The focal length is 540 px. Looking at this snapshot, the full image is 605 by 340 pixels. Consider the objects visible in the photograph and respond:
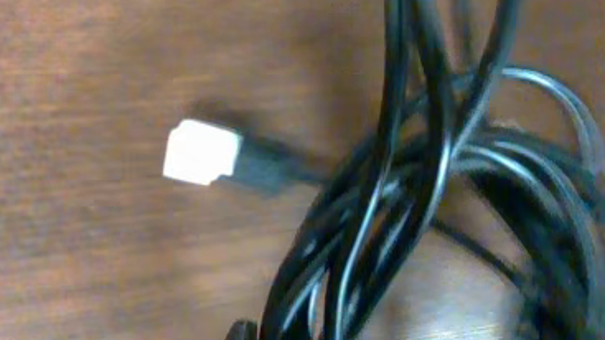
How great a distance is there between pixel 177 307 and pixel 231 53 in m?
0.07

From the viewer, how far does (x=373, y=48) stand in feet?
0.48

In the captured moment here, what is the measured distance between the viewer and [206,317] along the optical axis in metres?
0.14

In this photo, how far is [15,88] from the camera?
122 mm

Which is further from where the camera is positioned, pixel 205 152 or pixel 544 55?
pixel 544 55

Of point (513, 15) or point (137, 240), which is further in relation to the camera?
point (513, 15)

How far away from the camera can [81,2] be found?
126mm

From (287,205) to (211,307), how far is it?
0.106 feet

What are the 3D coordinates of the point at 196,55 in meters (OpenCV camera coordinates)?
(-0.027, -0.029, 0.134)

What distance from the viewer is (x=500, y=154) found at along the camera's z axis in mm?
136

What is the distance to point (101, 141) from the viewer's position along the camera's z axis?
128mm

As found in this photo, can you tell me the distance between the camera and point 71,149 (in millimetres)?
126

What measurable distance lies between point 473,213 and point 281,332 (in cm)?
8.8

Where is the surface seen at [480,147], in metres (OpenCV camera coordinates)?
(0.044, -0.006, 0.135)

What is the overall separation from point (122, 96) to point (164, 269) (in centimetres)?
4.4

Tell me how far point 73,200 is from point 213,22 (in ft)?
0.18

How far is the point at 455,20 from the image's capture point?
0.502ft

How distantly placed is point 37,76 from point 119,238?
4.3 centimetres

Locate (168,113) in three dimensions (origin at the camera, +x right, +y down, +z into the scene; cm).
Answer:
(-3.3, -1.4, 13.2)

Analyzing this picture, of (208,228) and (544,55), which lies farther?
(544,55)

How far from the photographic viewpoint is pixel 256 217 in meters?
0.14
